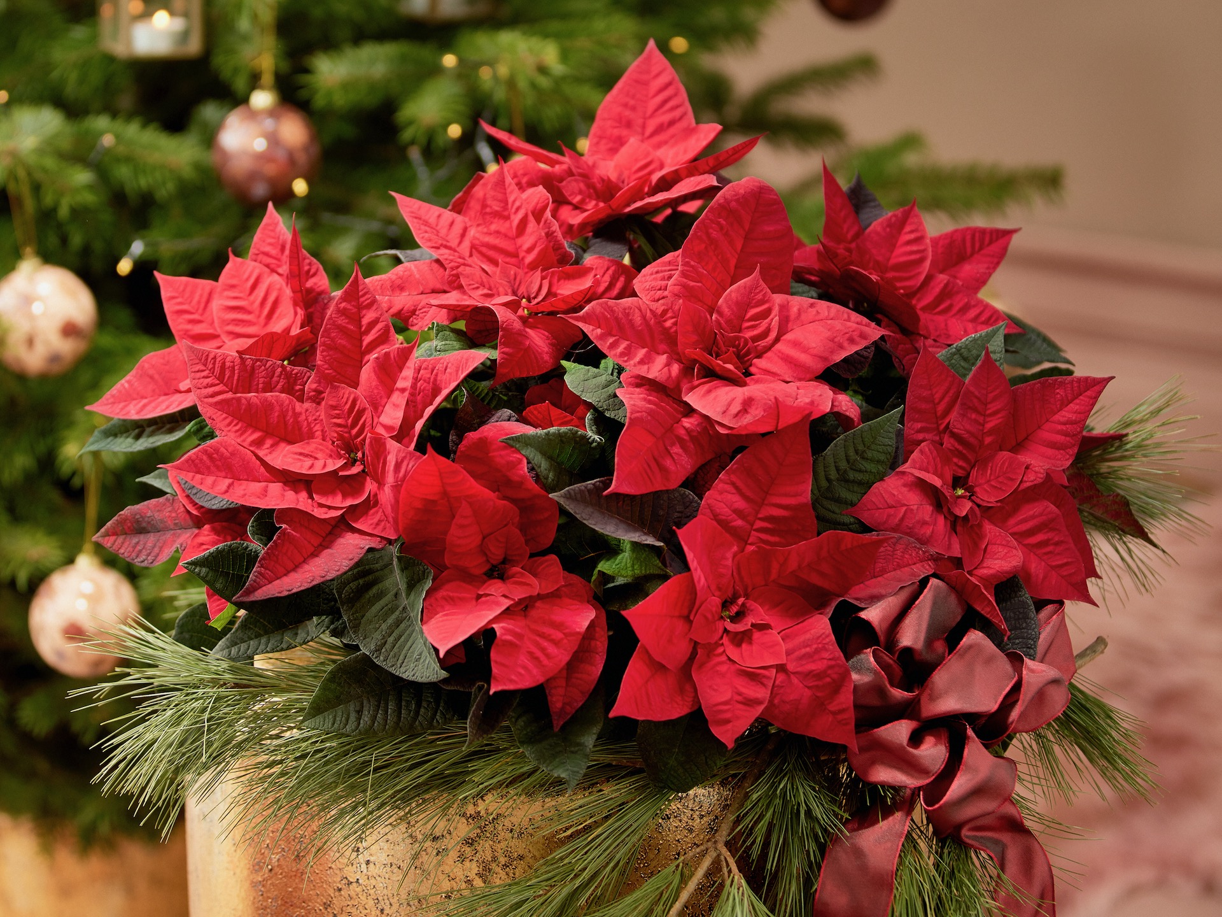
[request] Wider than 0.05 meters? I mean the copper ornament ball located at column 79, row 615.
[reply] Yes
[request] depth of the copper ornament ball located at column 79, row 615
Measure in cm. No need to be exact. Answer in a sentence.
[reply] The camera sees the copper ornament ball located at column 79, row 615 at a depth of 93 centimeters.
